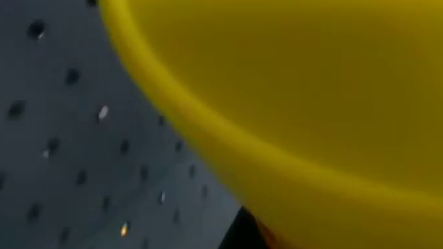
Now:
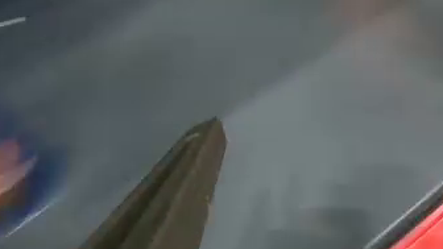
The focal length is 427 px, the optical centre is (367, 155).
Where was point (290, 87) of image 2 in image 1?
out of view
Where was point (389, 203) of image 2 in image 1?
out of view
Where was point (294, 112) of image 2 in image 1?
out of view
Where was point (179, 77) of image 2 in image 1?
out of view
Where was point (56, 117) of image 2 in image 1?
out of view
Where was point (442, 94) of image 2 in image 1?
out of view
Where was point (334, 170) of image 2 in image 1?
out of view
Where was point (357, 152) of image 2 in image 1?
out of view
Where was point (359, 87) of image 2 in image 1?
out of view
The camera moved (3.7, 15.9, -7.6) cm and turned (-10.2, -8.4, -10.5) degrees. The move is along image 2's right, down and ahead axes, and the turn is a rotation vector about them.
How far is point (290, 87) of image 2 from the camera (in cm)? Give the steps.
Same point in image 1: out of view, so can't triangulate
Depth ≈ 30.9 cm
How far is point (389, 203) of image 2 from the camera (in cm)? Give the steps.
Same point in image 1: out of view, so can't triangulate
Depth ≈ 25.4 cm
